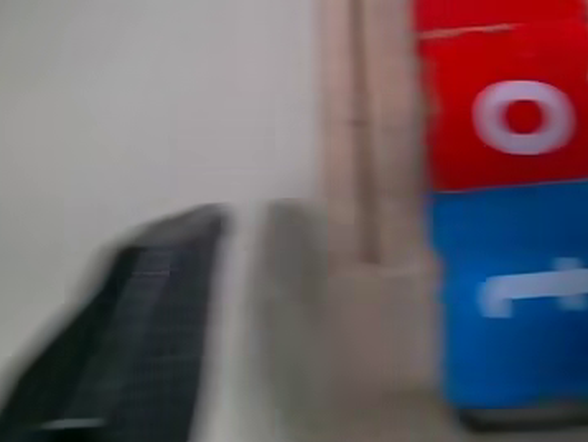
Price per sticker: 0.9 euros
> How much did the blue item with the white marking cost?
Can't tell from the photo.
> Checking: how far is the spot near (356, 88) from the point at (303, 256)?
3.2 cm
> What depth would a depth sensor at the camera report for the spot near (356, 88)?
11.8 cm
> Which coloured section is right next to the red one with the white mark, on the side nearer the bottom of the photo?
The blue section.
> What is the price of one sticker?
0.9 euros
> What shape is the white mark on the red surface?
It is a rounded ring, like a letter O or a zero.
